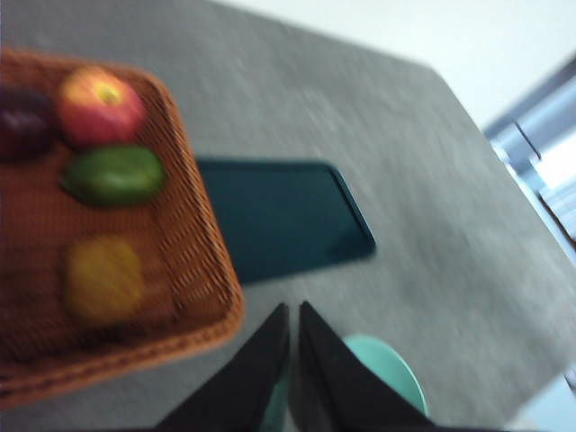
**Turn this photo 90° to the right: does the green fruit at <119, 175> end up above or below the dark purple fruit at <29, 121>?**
below

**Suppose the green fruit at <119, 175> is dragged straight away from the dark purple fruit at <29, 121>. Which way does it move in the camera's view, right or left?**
right

